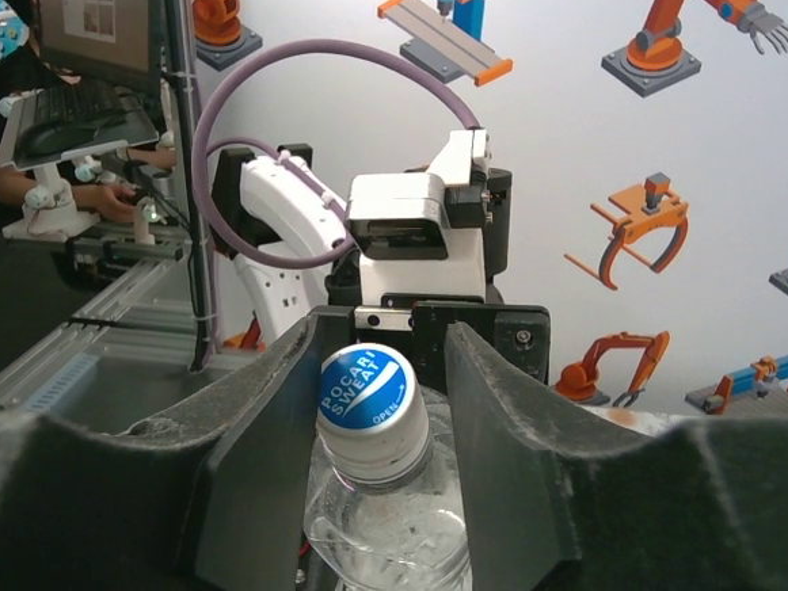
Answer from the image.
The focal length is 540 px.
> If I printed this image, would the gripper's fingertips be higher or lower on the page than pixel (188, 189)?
lower
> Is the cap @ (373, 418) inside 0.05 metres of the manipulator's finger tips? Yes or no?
yes
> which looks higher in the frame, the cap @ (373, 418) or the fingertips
the fingertips
